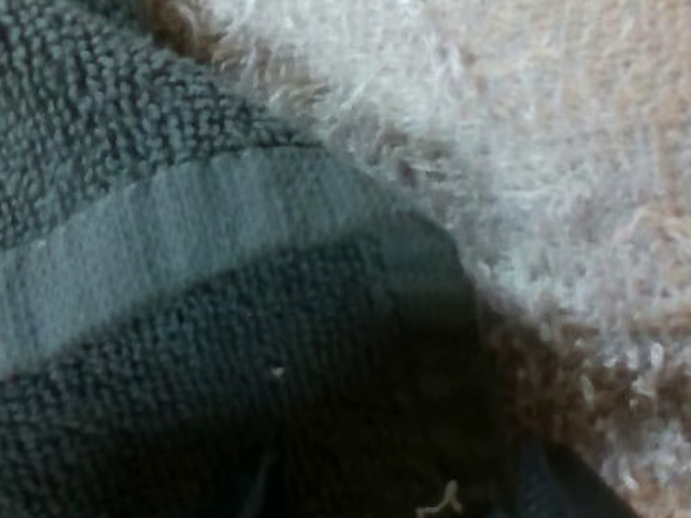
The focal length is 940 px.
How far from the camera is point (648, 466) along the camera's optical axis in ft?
0.413

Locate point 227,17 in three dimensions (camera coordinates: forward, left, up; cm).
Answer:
(13.8, 1.7, 3.5)

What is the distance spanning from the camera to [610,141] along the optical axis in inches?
4.86

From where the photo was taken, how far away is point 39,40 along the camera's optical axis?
130 mm

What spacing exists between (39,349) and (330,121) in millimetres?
51

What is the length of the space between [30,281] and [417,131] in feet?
0.187

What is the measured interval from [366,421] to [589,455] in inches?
1.23

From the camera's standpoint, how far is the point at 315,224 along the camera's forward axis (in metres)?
0.125

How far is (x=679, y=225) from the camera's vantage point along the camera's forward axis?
12.1 centimetres

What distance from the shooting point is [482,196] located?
128mm

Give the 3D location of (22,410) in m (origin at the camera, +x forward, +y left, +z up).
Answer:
(0.133, 0.046, -0.021)

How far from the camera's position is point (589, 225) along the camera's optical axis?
0.405 feet

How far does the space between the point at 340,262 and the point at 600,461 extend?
0.148 feet

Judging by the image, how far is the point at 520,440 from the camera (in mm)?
130

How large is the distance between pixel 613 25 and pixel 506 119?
0.057 feet

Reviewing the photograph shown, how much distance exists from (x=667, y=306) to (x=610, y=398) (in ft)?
0.049

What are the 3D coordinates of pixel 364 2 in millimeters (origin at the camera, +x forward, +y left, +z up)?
(132, -3, 35)

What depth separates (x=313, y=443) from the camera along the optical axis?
129 mm
